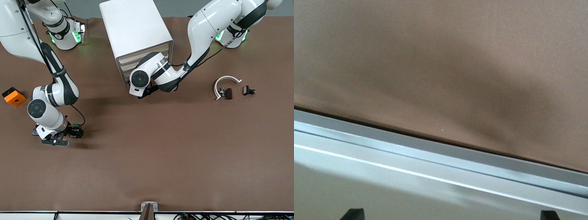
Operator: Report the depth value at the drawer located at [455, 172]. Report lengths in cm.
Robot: 19.0 centimetres
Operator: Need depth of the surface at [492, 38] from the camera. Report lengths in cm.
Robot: 15.0 centimetres
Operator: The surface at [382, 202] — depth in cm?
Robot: 22.4 centimetres
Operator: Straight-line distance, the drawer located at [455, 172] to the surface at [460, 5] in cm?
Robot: 10.2 centimetres
